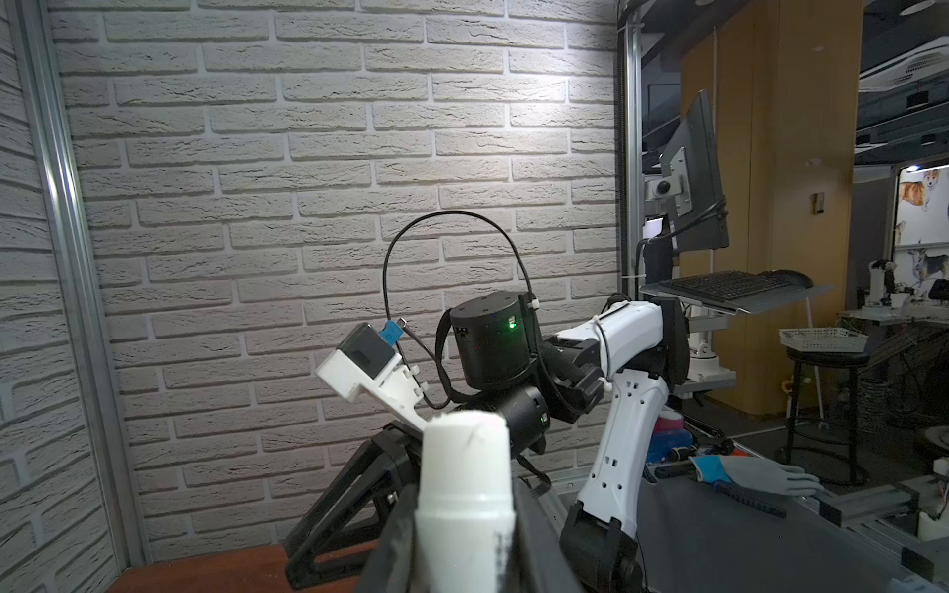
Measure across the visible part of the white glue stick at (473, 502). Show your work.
True size ≈ 2.1 cm
Opposite edges: (418, 502), (512, 502)
Size in pixels = 512 - 418 = 94 px
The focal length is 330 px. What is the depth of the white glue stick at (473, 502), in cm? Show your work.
Depth = focal length · true size / size in pixels = 330 · 2.1 / 94 = 7.4 cm
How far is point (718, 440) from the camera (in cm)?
80.4
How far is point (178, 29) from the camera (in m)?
0.557
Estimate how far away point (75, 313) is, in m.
0.564
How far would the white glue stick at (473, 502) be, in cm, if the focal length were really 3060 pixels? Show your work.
Depth = focal length · true size / size in pixels = 3060 · 2.1 / 94 = 68.4 cm
